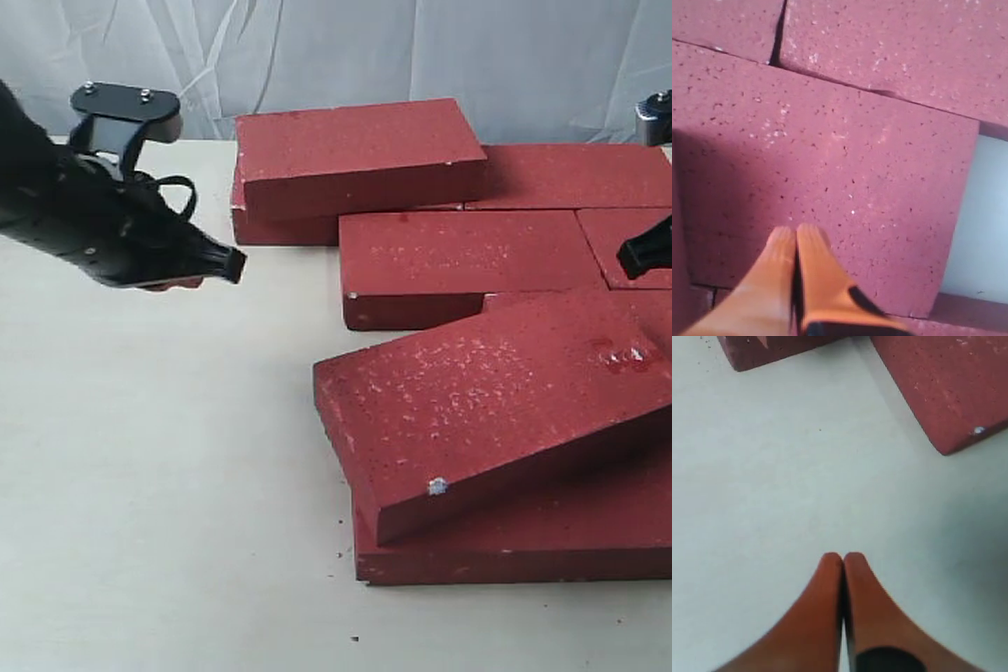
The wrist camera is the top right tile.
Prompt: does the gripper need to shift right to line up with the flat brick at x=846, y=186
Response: yes

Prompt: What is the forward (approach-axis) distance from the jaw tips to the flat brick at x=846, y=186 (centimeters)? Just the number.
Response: 8.2

